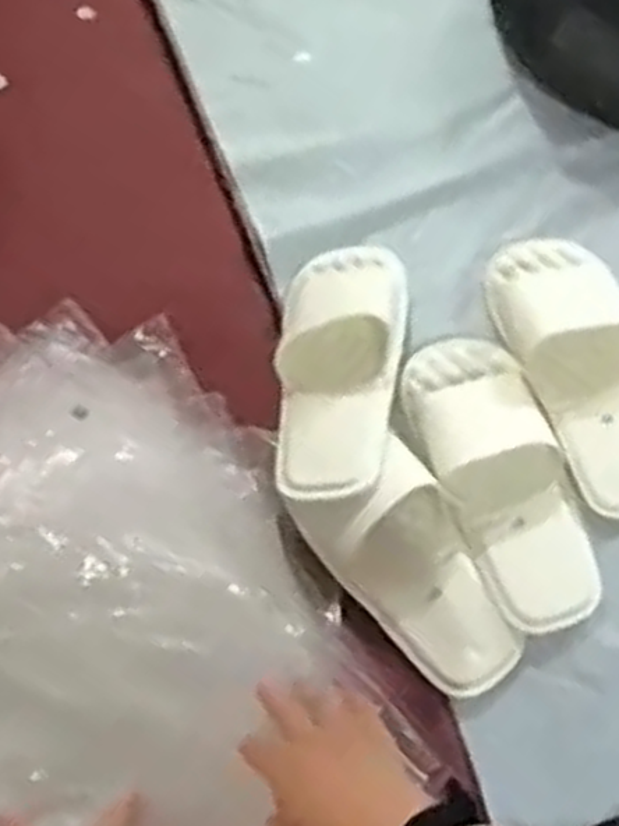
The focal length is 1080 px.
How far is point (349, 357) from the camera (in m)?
0.796
